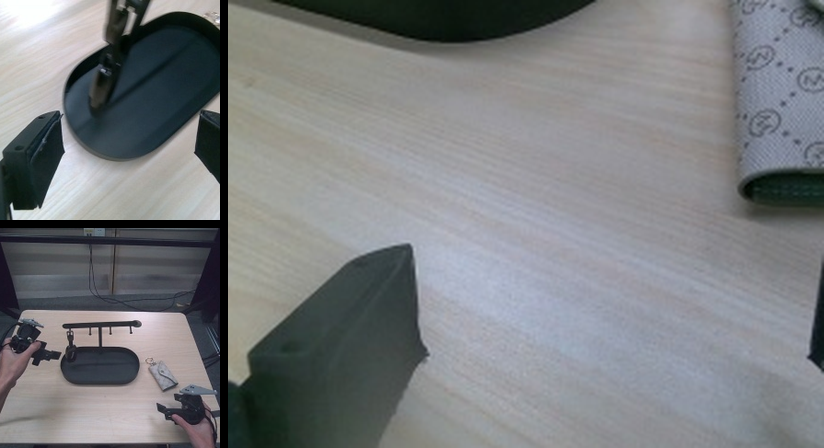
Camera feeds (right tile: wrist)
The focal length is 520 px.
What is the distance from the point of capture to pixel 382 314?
84mm

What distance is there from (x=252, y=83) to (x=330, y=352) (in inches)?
7.98

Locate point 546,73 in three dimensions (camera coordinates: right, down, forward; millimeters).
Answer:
(8, -55, 195)

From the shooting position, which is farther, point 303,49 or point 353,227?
point 303,49

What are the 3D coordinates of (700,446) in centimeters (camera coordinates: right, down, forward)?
(4.1, 5.3, 11.9)

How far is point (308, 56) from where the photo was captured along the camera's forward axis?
233mm

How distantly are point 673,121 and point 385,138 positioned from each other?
103 mm

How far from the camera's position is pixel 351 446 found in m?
0.072

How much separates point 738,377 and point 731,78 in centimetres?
10.1

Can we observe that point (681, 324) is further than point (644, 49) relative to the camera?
No

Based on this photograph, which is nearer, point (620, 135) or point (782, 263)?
point (782, 263)

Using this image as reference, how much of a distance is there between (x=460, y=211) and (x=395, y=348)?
0.286 feet

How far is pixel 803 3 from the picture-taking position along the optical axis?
0.499 ft

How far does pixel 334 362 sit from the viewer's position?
0.068 metres

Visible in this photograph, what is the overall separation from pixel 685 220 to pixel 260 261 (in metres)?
0.139

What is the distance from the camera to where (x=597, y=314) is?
0.143 meters

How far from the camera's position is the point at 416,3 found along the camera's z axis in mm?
205

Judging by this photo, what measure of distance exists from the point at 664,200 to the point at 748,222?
25mm

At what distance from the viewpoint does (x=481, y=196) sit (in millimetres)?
173

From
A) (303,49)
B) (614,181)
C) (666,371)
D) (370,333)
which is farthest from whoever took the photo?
(303,49)

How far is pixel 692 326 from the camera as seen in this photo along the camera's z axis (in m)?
0.134

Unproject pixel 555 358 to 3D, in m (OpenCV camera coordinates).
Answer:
(0.008, 0.036, 0.139)

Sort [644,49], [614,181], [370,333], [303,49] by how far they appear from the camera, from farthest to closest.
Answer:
[303,49]
[644,49]
[614,181]
[370,333]
